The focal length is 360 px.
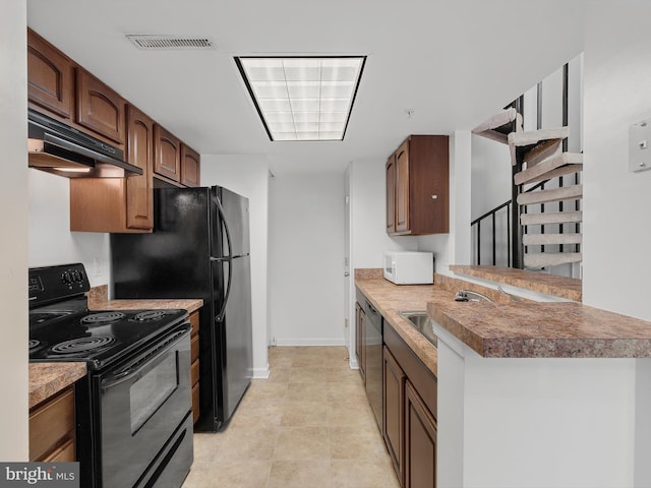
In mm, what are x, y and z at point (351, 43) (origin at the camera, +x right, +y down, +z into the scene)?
(113, -873, 1565)

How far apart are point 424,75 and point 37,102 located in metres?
1.79

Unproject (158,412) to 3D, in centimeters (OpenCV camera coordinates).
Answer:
(-80, 80, 171)

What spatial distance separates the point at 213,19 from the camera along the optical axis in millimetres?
1398

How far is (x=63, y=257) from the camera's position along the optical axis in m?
2.15

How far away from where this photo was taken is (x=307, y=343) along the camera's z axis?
459 centimetres

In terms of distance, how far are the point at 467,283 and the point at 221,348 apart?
1.86 meters

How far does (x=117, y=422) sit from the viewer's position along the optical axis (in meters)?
1.38

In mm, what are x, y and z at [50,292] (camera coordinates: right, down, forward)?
(-1457, 256, 1908)

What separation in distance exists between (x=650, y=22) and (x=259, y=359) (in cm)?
347

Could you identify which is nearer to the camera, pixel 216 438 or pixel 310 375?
pixel 216 438

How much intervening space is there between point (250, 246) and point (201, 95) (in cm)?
167

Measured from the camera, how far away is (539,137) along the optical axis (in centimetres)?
269

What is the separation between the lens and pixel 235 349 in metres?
2.87

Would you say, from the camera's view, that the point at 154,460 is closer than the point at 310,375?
Yes

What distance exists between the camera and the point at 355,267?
3820mm

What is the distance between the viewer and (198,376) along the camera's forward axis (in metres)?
2.54

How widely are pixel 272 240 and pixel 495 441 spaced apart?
3.99 meters

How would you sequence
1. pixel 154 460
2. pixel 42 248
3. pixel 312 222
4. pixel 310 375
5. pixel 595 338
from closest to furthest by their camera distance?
1. pixel 595 338
2. pixel 154 460
3. pixel 42 248
4. pixel 310 375
5. pixel 312 222

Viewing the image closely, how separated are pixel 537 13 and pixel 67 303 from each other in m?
2.65

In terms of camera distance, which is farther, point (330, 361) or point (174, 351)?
point (330, 361)

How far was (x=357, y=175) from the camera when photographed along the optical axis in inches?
151

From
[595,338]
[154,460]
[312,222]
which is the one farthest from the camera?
[312,222]
